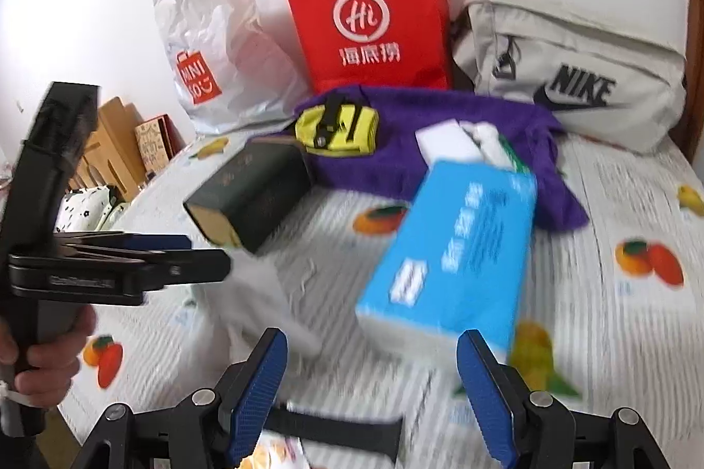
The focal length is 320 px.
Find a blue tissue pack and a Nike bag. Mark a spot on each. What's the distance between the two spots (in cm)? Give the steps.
Blue tissue pack: pixel (450, 272), depth ~ 17.8 cm
Nike bag: pixel (613, 86), depth ~ 28.9 cm
Offset in the image plane ~ 35.2 cm
Depth offset = 28.9 - 17.8 = 11.1 cm
Distance = sqrt(offset in the image plane**2 + depth offset**2) = sqrt(35.2**2 + 11.1**2) = 36.9 cm
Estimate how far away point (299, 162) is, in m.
0.32
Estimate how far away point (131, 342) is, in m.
0.25
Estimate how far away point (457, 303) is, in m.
0.17
